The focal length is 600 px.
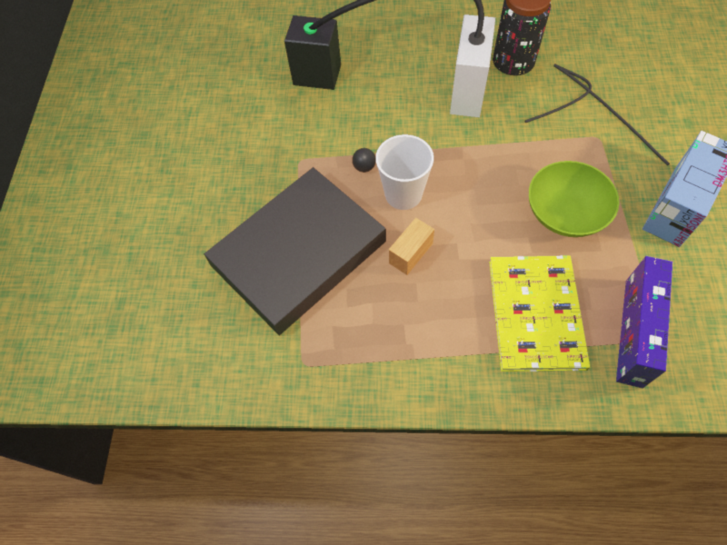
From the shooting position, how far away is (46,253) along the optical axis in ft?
3.369

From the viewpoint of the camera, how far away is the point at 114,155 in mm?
1117

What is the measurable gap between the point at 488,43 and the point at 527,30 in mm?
87

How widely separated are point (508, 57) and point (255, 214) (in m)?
0.559

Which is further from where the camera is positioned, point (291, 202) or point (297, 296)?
point (291, 202)

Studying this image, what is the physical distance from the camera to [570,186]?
1031 millimetres

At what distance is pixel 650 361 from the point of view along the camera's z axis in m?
0.811

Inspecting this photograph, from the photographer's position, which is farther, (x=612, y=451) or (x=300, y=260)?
(x=612, y=451)

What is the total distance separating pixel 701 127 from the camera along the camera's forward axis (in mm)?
1089

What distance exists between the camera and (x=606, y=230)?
100.1cm

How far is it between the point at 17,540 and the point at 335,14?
1.359 m

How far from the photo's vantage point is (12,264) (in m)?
1.020

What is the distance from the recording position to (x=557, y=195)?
3.380 ft

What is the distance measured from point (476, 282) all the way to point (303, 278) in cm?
27.8

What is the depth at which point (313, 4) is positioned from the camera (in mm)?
1279

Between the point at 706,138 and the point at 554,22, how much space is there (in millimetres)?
427

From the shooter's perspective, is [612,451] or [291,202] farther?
[612,451]

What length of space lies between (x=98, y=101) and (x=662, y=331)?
108.0 centimetres

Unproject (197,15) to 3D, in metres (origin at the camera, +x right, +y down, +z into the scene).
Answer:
(-0.352, -0.545, 1.277)

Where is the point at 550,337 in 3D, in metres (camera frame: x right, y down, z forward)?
(0.281, 0.098, 0.905)

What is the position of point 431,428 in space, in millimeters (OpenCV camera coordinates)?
(98, 225, 868)
